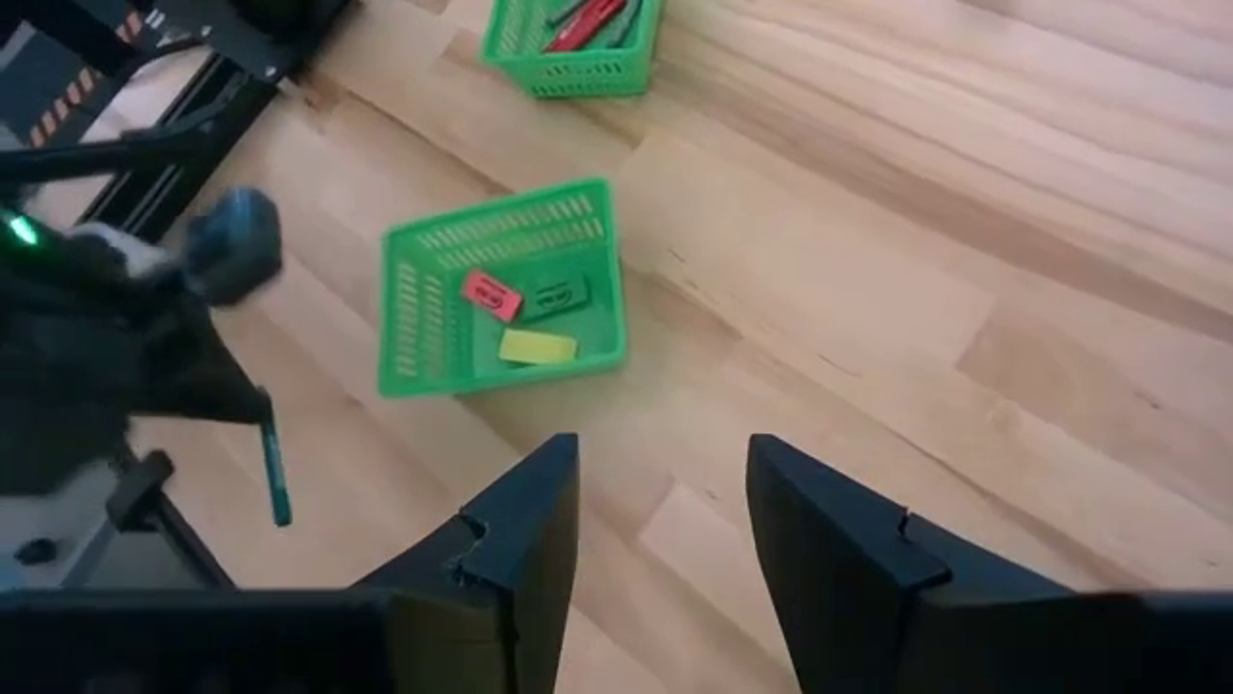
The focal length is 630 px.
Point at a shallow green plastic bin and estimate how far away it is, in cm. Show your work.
Location: (440, 344)
Edges: (384, 308), (616, 271)
Span in pixels = √((616 - 384)² + (308 - 271)²) = 235 px
Physical span ≈ 14.9 cm
Depth = focal length × physical span / span in pixels = 630 × 14.9 / 235 = 39.9 cm
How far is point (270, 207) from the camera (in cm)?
28.7
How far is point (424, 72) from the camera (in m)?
0.509
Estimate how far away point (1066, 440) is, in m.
0.312
